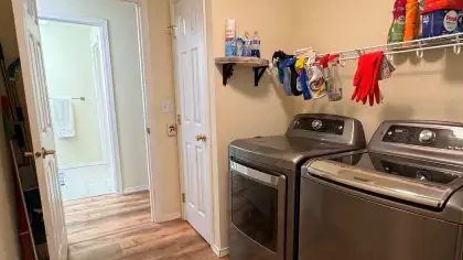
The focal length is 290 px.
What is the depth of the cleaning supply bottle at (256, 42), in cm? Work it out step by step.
Edge pixels: (255, 30), (256, 57)
Physical size ≈ 18.8 cm
Apparent size = sqrt((256 - 255)^2 + (57 - 30)^2) = 27 px
Depth = focal length * physical size / apparent size = 290 * 18.8 / 27 = 201.9 cm
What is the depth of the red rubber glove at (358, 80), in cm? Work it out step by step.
Edge pixels: (365, 53), (359, 102)
Physical size ≈ 25.6 cm
Apparent size = sqrt((365 - 359)^2 + (102 - 53)^2) = 49 px
Depth = focal length * physical size / apparent size = 290 * 25.6 / 49 = 151.5 cm
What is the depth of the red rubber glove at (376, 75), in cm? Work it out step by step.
Edge pixels: (375, 52), (372, 105)
Physical size ≈ 27.6 cm
Apparent size = sqrt((375 - 372)^2 + (105 - 52)^2) = 53 px
Depth = focal length * physical size / apparent size = 290 * 27.6 / 53 = 151.0 cm
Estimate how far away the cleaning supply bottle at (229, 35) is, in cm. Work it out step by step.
Edge pixels: (230, 18), (230, 56)
Physical size ≈ 26.1 cm
Apparent size = 56 - 18 = 38 px
Depth = focal length * physical size / apparent size = 290 * 26.1 / 38 = 199.2 cm
